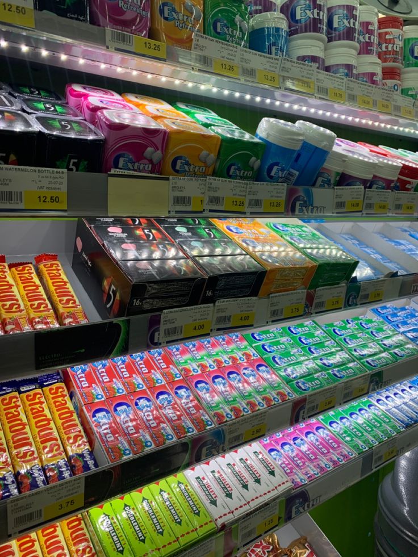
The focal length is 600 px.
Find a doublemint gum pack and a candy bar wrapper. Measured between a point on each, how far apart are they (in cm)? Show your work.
Doublemint gum pack: at (155, 520), depth ≈ 60.5 cm
Candy bar wrapper: at (44, 433), depth ≈ 55.0 cm
Offset across the image ≈ 14.1 cm
Depth offset = 60.5 − 55.0 = 5.5 cm
Straight-line distance = √(offset across the image² + depth offset²) = √(14.1² + 5.5²) = 15.1 cm
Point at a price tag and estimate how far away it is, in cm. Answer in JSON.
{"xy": [45, 505], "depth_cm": 47.1}
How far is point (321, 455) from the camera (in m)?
0.746
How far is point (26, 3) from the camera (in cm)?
48.5
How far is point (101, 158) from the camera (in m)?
0.533
